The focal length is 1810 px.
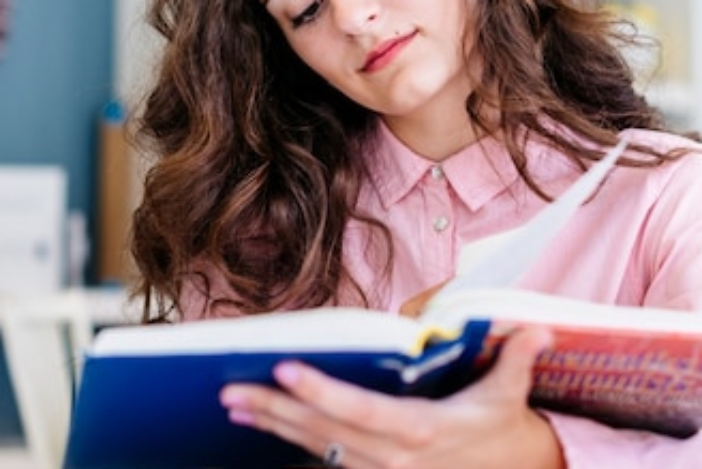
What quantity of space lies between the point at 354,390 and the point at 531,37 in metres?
0.83

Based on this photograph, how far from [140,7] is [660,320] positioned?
116 inches

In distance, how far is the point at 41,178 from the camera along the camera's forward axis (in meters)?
3.90

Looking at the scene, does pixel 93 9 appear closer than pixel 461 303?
No

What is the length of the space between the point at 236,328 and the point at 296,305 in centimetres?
82

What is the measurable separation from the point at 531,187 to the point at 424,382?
2.21 feet

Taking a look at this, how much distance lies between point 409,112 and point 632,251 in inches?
10.9

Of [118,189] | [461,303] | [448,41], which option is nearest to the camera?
[461,303]

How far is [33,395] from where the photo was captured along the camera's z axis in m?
2.87

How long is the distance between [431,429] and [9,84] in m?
3.08

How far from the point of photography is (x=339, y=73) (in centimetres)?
172

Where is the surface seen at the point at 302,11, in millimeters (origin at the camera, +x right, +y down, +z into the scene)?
(-46, -211, 1715)

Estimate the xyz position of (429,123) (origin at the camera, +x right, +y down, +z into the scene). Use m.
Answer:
(0.08, -0.11, 1.82)

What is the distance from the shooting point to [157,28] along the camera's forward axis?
2.00 meters

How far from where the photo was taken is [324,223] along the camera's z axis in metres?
1.81

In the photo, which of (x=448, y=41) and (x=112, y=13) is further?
(x=112, y=13)

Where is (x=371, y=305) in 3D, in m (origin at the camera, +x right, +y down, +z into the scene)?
(0.02, 0.07, 1.81)

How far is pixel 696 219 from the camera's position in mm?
1630

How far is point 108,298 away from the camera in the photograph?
3792mm

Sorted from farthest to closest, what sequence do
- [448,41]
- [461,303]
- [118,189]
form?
[118,189] → [448,41] → [461,303]

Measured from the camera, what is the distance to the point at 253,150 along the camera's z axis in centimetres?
186

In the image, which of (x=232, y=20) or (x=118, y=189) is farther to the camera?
(x=118, y=189)

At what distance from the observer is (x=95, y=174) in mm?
4106
